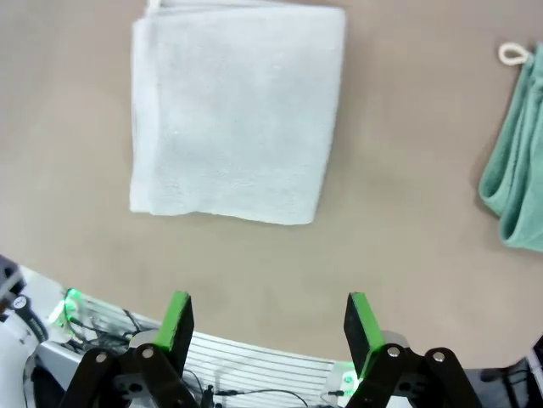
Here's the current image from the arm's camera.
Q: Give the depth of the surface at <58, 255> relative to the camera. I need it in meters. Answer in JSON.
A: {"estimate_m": 0.369}
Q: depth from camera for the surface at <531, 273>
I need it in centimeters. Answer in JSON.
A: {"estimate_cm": 27.1}
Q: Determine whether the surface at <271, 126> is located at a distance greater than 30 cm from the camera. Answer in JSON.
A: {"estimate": false}
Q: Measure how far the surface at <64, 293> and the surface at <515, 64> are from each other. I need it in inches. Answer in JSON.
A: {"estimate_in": 34.7}
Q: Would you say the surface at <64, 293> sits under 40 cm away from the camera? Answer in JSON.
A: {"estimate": false}
